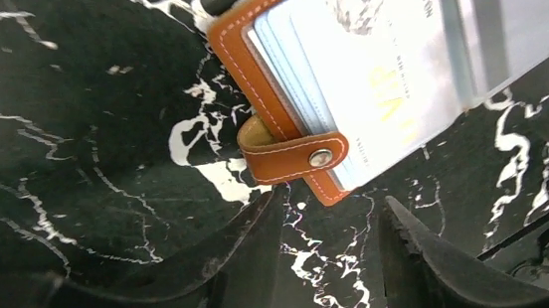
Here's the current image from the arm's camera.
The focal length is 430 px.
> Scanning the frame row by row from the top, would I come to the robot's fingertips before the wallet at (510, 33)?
No.
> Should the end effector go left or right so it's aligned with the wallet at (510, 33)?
My answer: right.
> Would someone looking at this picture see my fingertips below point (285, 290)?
No.
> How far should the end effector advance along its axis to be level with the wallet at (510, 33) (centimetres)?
Approx. 7.6 cm.
